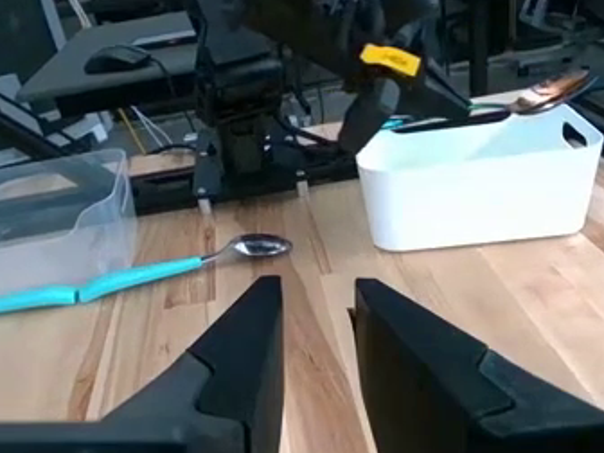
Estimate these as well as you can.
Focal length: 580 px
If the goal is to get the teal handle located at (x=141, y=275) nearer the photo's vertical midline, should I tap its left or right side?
left

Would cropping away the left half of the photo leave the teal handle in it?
no

